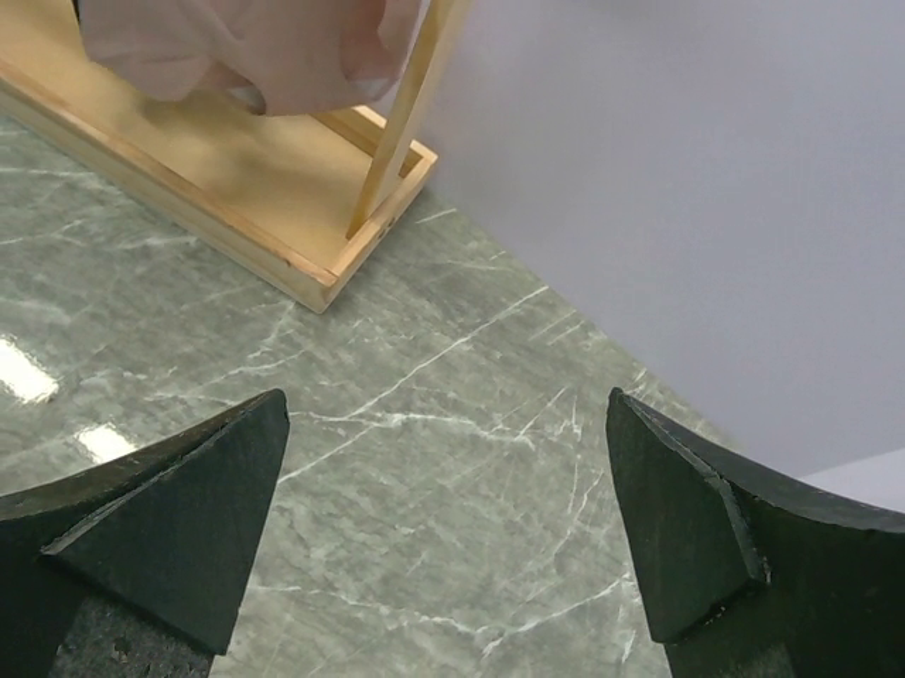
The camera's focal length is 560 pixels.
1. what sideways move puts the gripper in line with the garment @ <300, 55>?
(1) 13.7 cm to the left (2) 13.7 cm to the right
(1) 13.7 cm to the left
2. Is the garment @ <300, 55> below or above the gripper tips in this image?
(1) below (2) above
(2) above
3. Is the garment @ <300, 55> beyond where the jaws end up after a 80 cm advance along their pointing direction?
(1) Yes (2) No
(2) No
